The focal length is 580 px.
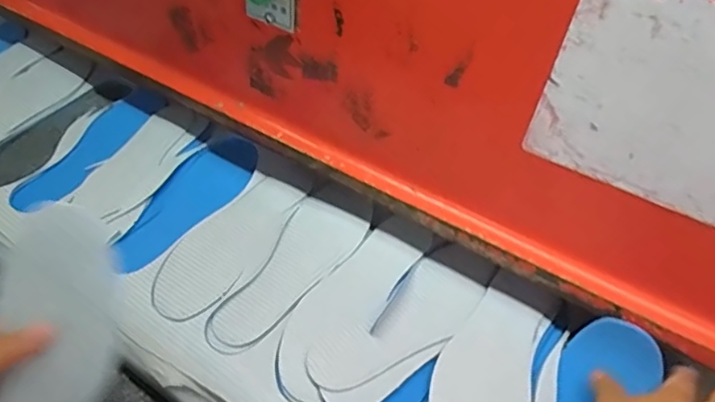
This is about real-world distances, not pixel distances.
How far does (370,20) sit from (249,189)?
0.889 feet

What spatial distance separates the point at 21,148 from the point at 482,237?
0.596 meters

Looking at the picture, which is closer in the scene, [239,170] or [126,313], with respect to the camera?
[126,313]

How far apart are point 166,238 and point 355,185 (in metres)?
0.231

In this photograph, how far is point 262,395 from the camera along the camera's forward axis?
526 mm

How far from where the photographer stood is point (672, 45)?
1.396 feet

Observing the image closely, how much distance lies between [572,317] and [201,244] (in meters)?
0.402

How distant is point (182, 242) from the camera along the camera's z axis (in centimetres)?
64.4

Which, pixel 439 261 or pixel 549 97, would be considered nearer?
pixel 549 97

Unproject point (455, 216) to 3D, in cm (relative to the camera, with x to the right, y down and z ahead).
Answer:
(9.8, 1.7, 60.6)

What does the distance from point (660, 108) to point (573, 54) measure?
0.073 meters

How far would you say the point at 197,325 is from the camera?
1.865 feet

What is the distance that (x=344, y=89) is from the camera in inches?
23.80

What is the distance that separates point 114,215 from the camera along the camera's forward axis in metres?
0.653

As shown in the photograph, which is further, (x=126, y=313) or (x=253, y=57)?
(x=253, y=57)

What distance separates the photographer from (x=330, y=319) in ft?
1.929

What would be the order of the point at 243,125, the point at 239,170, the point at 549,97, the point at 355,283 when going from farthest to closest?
the point at 239,170 → the point at 243,125 → the point at 355,283 → the point at 549,97

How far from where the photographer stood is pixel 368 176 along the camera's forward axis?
63.8 centimetres

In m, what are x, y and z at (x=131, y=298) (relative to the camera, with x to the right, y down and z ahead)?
(-0.241, 0.104, 0.584)

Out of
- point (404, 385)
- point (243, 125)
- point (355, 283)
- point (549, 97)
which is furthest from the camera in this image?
point (243, 125)

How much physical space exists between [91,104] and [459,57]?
556mm

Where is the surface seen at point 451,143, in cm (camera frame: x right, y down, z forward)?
(8.8, -5.4, 57.7)

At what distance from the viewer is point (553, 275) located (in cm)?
57.2
